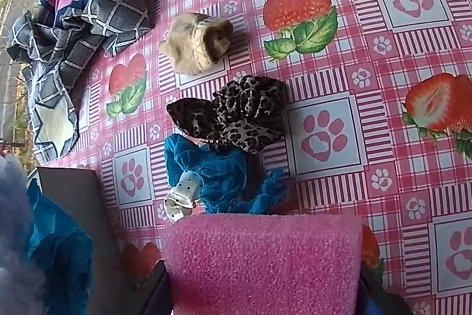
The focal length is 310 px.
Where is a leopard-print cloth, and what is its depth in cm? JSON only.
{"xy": [240, 116], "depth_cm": 27.4}
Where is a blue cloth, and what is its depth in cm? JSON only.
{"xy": [227, 188], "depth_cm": 26.9}
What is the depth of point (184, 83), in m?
0.336
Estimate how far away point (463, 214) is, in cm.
22.9
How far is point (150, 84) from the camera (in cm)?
35.5
